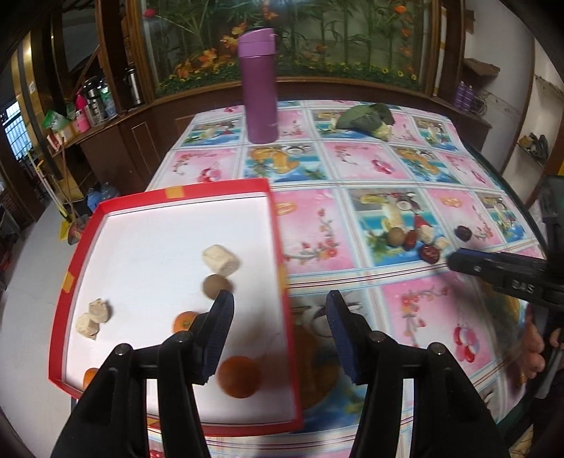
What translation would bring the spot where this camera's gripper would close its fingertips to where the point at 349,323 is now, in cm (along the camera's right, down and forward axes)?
(3.0, 0.2, -4.5)

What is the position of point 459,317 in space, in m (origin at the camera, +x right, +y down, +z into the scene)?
(0.189, 0.083, 0.159)

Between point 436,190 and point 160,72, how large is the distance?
146.5 centimetres

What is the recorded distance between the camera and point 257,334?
0.17 m

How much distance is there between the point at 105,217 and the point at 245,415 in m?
0.31

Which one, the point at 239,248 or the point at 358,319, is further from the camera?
the point at 239,248

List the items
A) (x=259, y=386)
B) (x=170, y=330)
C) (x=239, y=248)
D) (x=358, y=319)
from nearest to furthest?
(x=358, y=319) → (x=259, y=386) → (x=170, y=330) → (x=239, y=248)

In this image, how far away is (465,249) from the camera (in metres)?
0.17

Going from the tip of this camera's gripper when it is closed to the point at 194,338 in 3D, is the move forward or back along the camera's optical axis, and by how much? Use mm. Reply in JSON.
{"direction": "back", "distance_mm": 55}

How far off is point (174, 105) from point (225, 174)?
3.598 ft

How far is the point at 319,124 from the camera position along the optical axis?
43.1 cm

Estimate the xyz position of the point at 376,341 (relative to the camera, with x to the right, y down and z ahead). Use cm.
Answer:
(3.7, 4.0, 7.1)

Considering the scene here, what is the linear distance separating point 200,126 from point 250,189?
0.32m

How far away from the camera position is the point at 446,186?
29.2 centimetres

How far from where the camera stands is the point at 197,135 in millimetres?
416

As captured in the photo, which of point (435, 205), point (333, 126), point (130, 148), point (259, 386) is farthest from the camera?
point (130, 148)

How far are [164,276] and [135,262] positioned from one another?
48 mm

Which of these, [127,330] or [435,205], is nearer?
[127,330]

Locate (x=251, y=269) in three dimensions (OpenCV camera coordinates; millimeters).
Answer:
(-28, 30, 206)

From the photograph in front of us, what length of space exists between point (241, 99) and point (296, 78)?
0.33 meters

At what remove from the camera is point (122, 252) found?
0.21m

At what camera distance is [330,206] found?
26.4cm

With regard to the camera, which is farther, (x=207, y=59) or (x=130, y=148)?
(x=130, y=148)

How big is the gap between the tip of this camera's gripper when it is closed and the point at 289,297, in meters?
0.07

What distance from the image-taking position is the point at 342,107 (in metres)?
0.45

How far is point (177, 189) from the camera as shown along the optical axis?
0.25 m

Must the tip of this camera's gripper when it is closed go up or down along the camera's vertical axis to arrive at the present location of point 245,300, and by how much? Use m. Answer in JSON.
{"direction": "down", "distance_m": 0.020}
